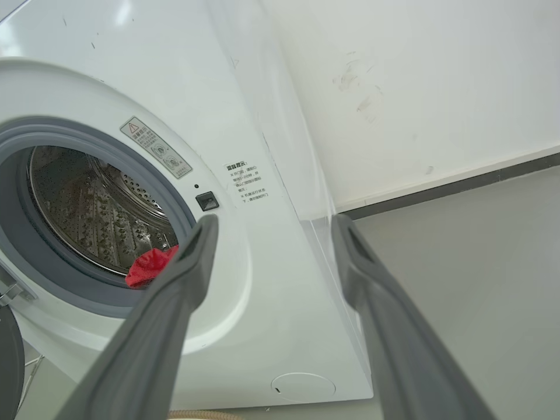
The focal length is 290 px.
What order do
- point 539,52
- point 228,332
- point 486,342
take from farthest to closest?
point 539,52
point 486,342
point 228,332

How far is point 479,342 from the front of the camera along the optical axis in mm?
555

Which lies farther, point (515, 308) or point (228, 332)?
point (515, 308)

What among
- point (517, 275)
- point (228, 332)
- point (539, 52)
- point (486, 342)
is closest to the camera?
point (228, 332)

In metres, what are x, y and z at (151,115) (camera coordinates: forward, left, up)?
(0.297, 0.136, 0.100)

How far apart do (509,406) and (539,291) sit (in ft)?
0.85

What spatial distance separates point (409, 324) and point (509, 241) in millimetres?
852

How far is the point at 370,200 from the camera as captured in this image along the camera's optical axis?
3.243 feet

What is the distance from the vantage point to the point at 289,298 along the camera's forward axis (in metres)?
0.40

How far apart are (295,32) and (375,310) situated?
85.3cm

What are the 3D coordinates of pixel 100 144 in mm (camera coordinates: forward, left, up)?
(320, 207, 75)

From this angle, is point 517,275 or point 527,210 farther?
point 527,210

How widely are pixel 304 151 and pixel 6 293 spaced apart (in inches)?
23.01

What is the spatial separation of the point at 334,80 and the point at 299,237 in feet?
2.08

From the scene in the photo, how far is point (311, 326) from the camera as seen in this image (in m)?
0.43

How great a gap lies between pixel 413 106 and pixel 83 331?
97.0 centimetres

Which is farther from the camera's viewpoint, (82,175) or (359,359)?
(82,175)

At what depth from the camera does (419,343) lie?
65 millimetres

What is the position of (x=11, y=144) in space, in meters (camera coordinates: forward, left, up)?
(0.329, 0.328, 0.080)

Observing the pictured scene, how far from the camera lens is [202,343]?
48.7 centimetres

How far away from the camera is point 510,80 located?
29.96 inches

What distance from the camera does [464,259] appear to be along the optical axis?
2.401 ft

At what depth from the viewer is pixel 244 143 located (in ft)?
0.94
